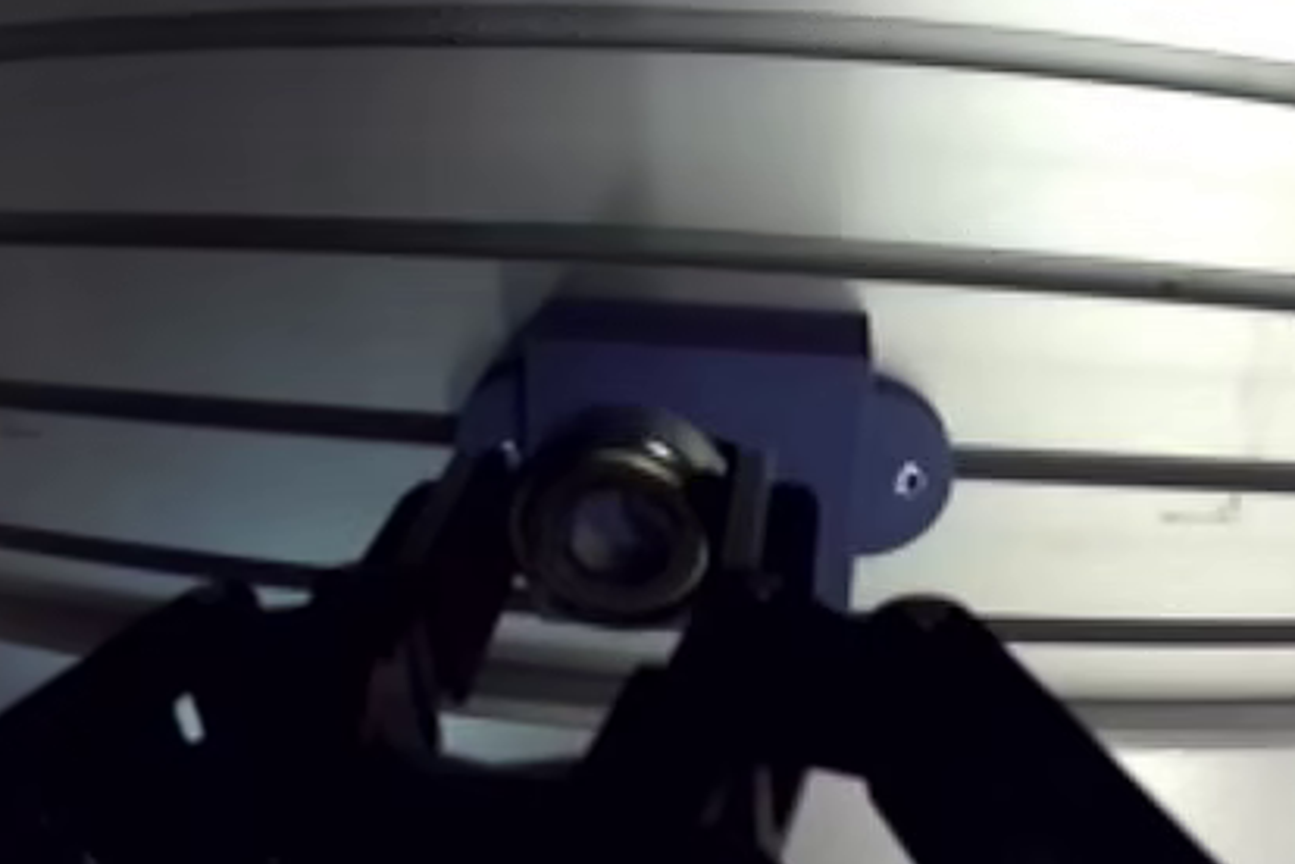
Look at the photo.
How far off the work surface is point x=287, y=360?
Its height is 0 mm.
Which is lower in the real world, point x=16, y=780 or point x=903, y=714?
It's point x=903, y=714.
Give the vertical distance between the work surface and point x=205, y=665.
It's 165 mm up.
